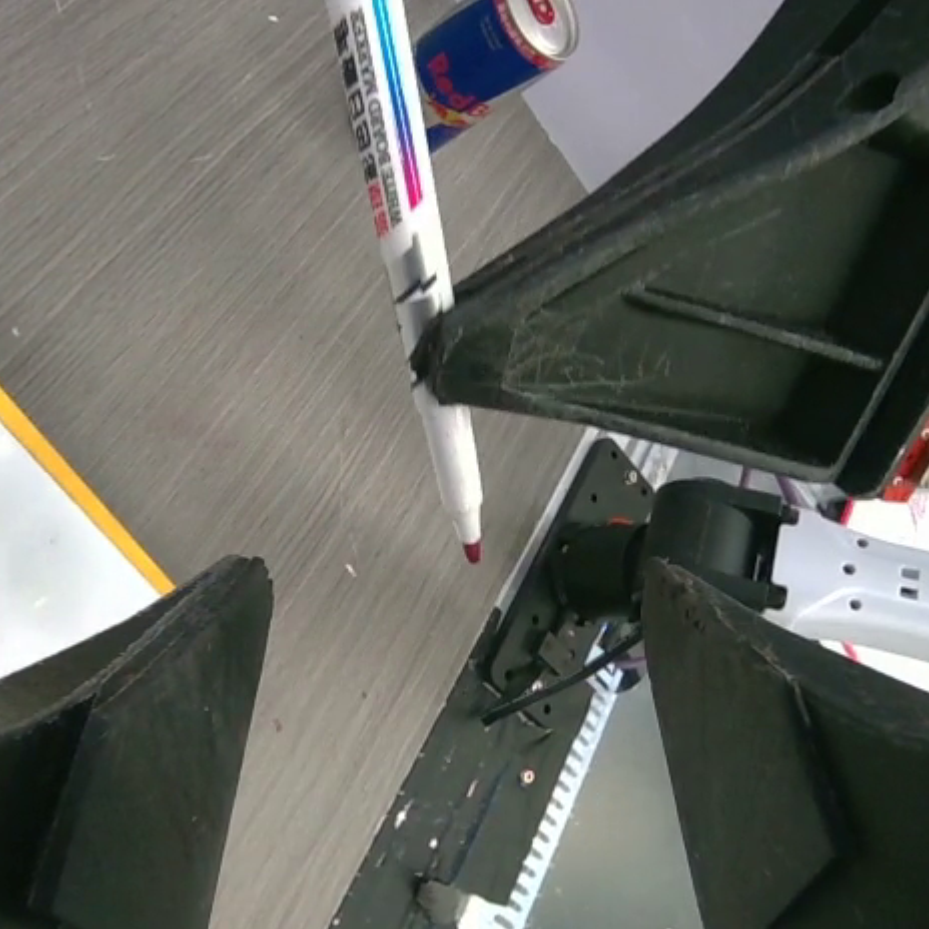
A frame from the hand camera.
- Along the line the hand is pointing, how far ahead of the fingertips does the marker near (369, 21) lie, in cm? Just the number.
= 3.3
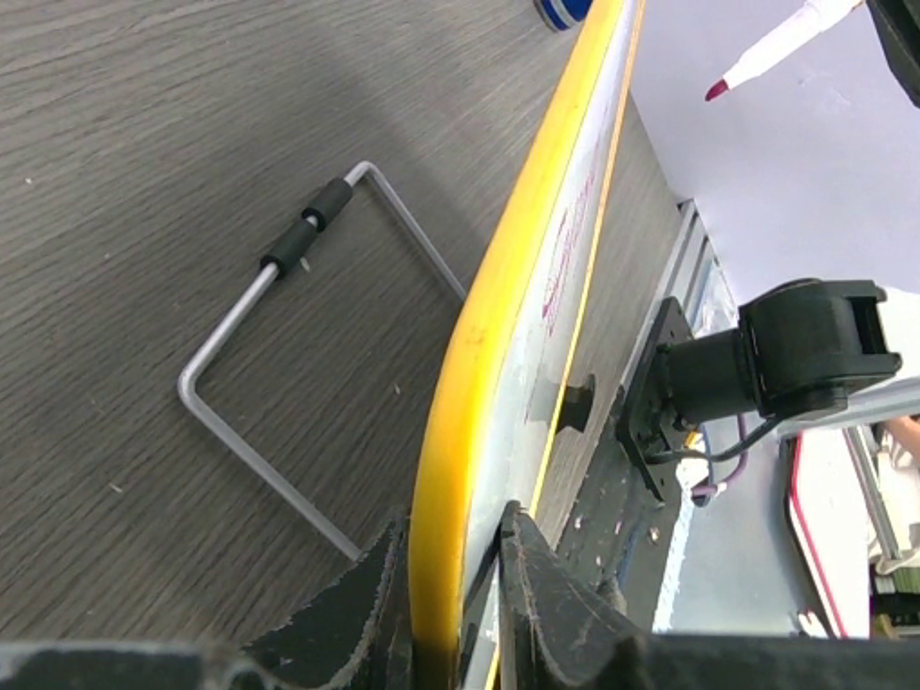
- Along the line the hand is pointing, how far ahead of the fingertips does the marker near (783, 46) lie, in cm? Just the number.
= 13.4
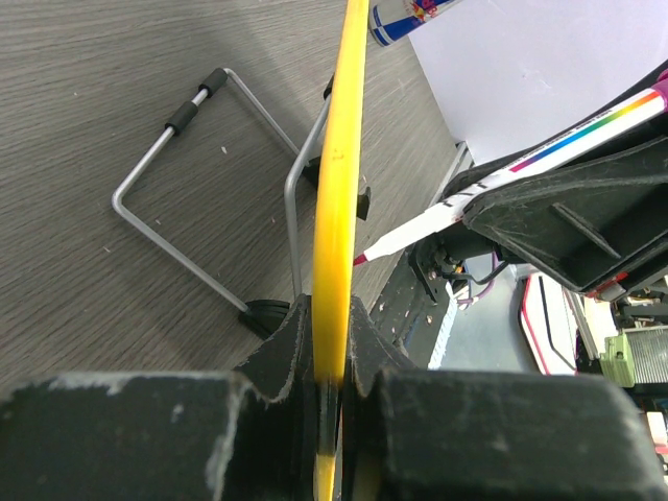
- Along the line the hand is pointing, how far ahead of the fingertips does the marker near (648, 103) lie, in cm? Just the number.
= 5.2
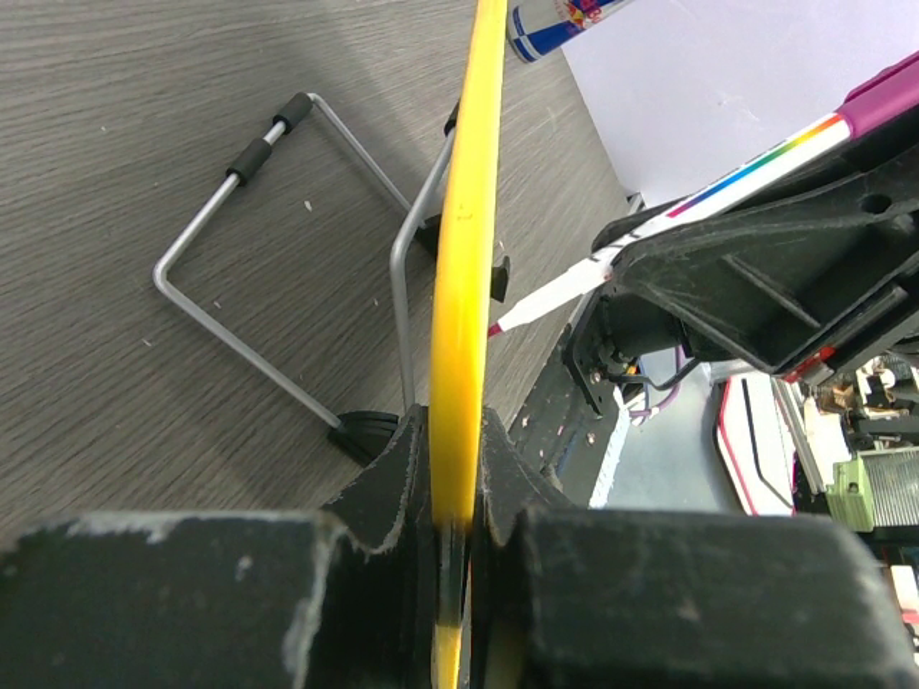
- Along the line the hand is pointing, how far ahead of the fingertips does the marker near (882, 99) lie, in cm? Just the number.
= 8.3
